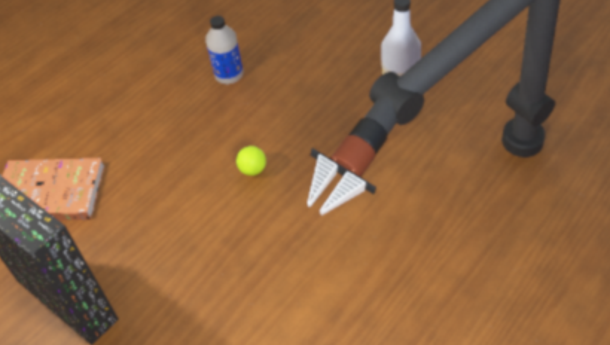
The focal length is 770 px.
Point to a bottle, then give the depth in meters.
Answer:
(223, 51), 1.620 meters

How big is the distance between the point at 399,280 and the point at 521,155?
36.4cm

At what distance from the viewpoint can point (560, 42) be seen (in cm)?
169.1

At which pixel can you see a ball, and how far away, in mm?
(250, 161), 1500 mm

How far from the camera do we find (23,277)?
4.416 feet

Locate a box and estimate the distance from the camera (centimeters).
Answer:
(36, 250), 112.5 centimeters

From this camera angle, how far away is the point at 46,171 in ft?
5.121

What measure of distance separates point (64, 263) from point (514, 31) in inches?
42.88

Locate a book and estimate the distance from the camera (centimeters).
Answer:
[58,185], 153.8 centimeters

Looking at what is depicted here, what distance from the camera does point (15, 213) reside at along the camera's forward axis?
3.828ft

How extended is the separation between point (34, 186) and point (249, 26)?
0.600m

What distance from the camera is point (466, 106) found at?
5.257 feet

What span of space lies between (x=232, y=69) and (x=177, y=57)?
16.8 centimetres

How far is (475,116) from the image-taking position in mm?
1583

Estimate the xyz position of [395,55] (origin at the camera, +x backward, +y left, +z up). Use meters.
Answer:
(-1.441, -0.170, 0.221)

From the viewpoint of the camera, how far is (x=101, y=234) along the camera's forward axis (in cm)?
149.1

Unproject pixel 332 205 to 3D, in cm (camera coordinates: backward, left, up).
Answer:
(-119.1, -4.3, -5.0)

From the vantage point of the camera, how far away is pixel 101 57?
178.2cm
